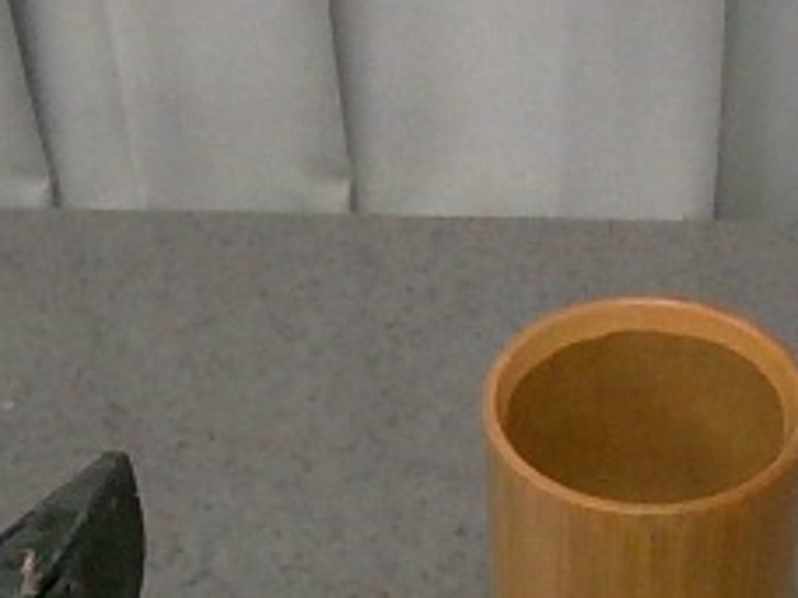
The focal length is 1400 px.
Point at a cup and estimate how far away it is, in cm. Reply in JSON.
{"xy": [645, 421], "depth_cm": 37.6}
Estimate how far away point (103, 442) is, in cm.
52.0
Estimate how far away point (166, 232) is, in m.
0.639
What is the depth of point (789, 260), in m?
0.622
